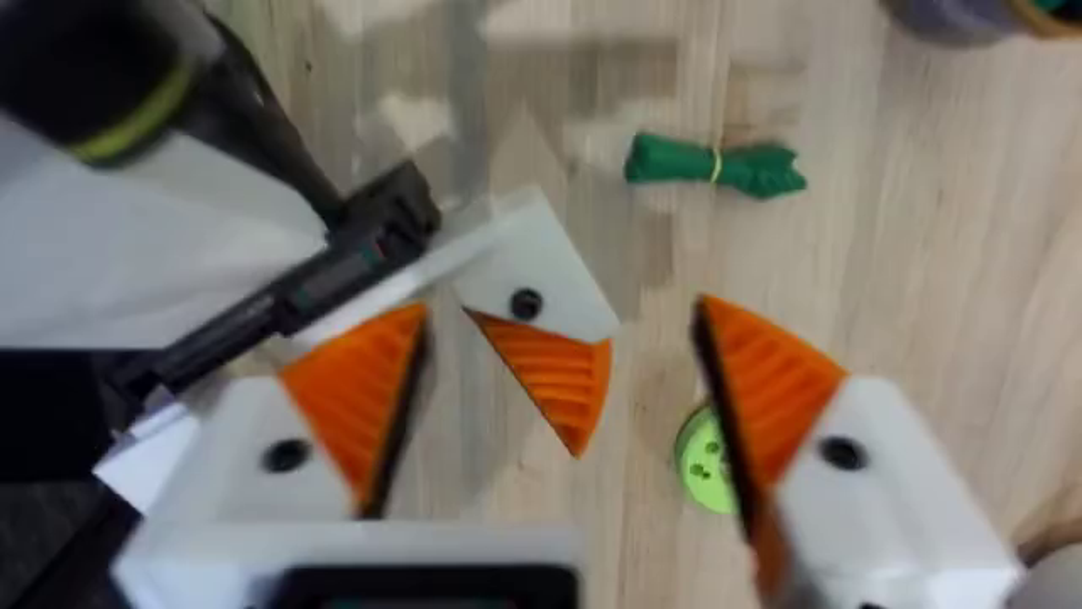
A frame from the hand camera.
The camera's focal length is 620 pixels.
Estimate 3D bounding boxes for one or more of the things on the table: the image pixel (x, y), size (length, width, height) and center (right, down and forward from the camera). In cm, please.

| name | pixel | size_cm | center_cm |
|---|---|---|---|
| green tied bundle | [759, 171] | [9.8, 2.8, 3.0] | [9.9, -8.0, 35.6] |

